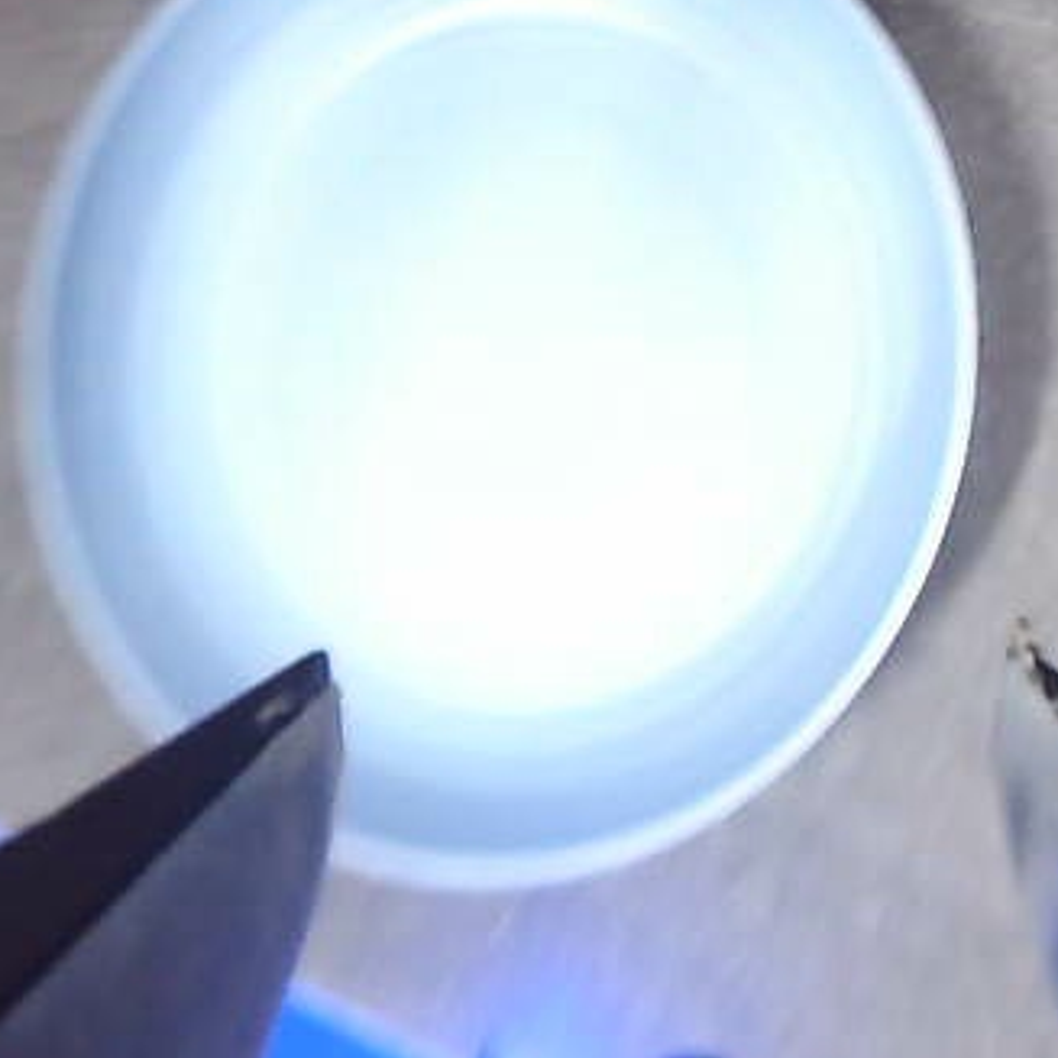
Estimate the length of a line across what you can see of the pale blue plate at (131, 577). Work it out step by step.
Actual span ≈ 19.7 cm
Opposite edges: (102, 88), (902, 626)
Span in the image = √((902 − 102)² + (626 − 88)²) = 964 px
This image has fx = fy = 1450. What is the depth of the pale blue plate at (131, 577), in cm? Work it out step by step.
Depth = focal length × actual span ÷ span in the image = 1450 × 19.7 ÷ 964 = 29.6 cm
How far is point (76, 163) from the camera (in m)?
0.308
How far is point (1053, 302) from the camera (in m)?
0.275
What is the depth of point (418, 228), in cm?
31.4
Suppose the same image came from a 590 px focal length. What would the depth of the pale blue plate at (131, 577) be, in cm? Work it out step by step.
Depth = focal length × actual span ÷ span in the image = 590 × 19.7 ÷ 964 = 12.1 cm
